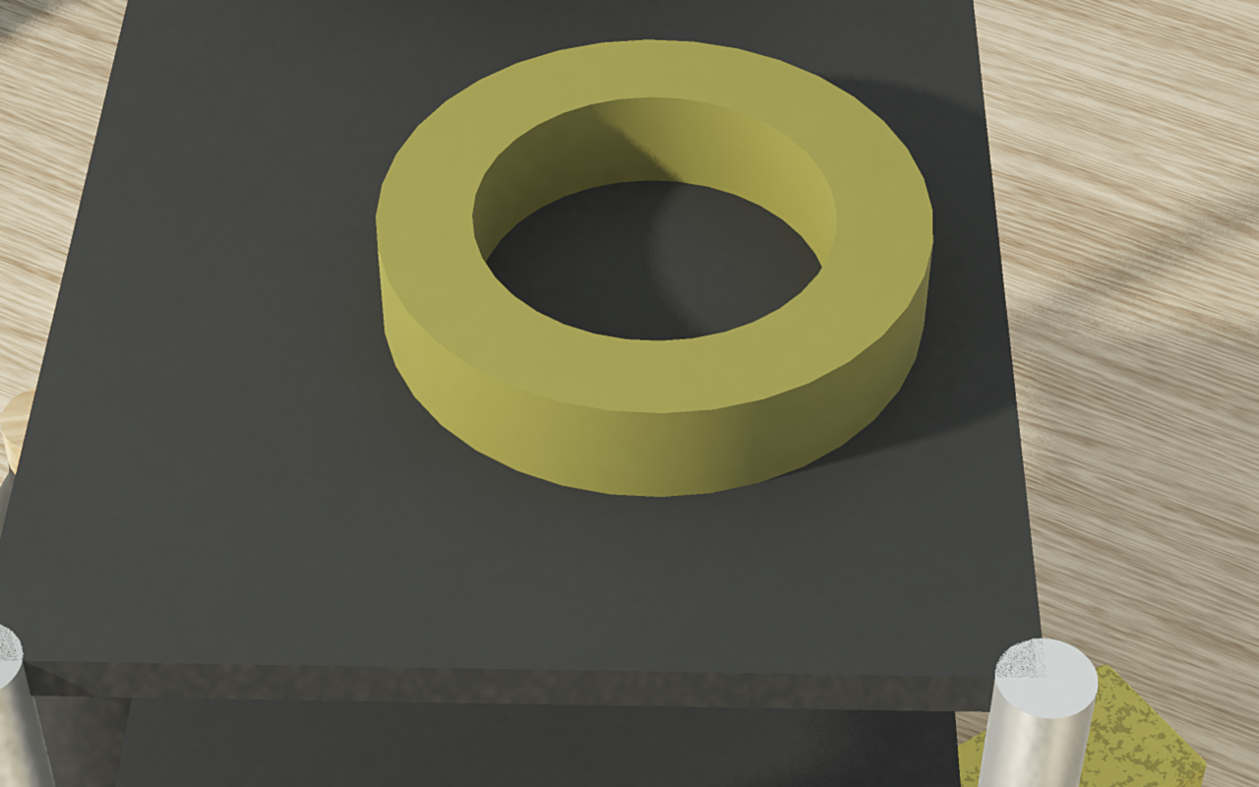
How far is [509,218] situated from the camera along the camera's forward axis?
614mm

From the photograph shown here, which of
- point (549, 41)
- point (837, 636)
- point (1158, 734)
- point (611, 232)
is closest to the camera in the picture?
point (837, 636)

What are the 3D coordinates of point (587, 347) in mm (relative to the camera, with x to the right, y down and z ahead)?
(-8, -9, 556)

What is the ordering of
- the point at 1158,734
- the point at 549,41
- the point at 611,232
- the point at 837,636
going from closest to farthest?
the point at 837,636
the point at 611,232
the point at 549,41
the point at 1158,734

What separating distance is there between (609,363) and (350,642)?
75 millimetres

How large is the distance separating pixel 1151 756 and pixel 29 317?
59.0cm

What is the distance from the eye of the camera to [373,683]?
53.3 cm

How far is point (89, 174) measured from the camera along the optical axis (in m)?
0.629

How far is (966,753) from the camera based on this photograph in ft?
3.747

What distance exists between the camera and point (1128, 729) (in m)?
1.151

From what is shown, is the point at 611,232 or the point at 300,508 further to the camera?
the point at 611,232

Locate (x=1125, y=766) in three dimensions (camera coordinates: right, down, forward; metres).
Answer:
(0.201, 0.151, 1.137)

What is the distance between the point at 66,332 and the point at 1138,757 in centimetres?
65.7

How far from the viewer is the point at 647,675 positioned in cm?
53.0

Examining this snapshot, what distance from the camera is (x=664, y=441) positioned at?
21.62 inches

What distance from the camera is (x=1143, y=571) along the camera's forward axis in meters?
1.263

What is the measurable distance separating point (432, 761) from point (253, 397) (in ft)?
0.448

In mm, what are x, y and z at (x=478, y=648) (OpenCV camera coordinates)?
(-29, 49, 533)

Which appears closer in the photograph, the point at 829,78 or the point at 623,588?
the point at 623,588

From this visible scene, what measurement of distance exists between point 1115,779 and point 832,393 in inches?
24.29

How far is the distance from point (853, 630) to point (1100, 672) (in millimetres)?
658

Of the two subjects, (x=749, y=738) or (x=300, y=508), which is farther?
(x=749, y=738)

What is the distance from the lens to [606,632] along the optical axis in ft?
1.758
